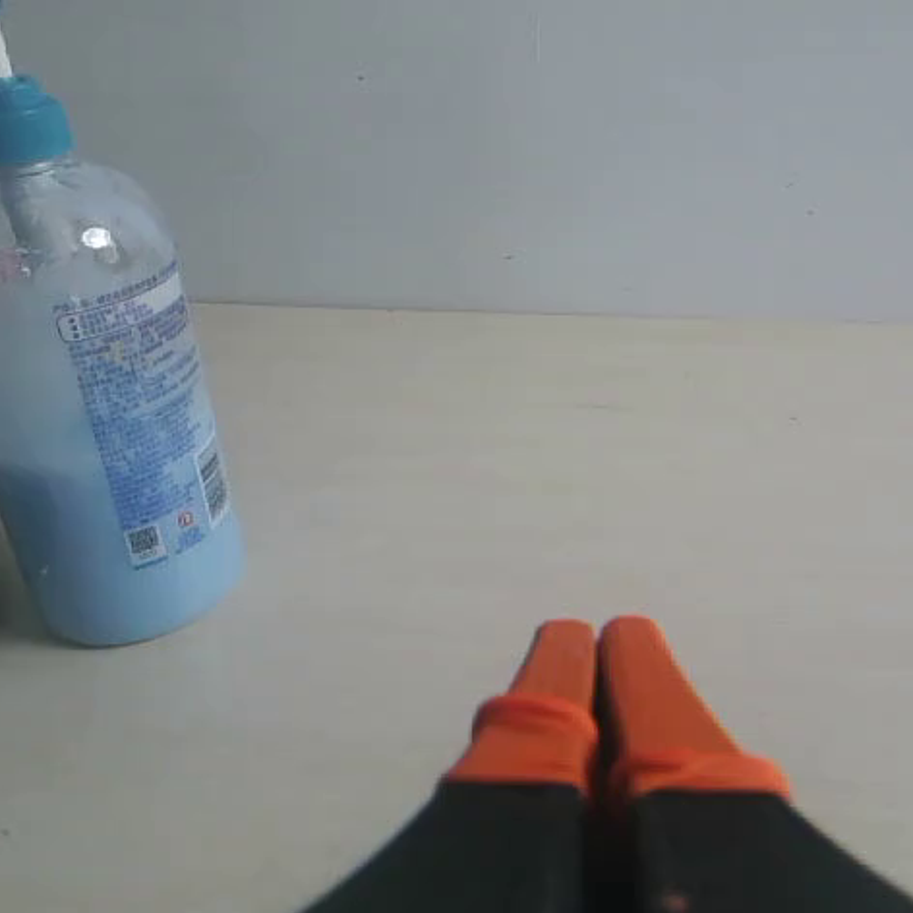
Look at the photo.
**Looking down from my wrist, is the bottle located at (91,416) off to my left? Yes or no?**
yes

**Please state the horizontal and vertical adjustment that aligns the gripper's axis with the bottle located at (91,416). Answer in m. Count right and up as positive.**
[-0.178, -0.045]

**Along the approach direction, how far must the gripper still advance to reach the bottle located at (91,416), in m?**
0.229

